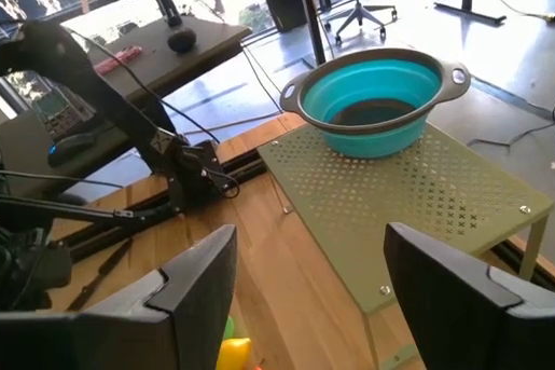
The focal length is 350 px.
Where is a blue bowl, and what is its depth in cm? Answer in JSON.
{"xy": [366, 96], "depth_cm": 55.4}
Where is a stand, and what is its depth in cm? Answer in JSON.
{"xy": [467, 12], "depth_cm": 300.0}
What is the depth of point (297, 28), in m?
3.58
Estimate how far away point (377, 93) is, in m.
0.55
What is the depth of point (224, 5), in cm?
342.6
